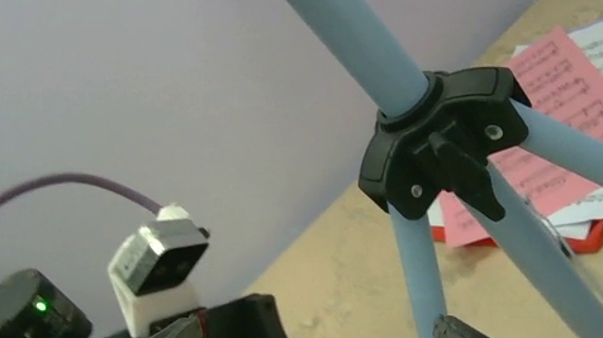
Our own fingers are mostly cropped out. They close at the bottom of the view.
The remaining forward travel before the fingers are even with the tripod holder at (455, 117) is 2.6 inches.
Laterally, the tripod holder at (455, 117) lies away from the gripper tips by 1.8 inches right.
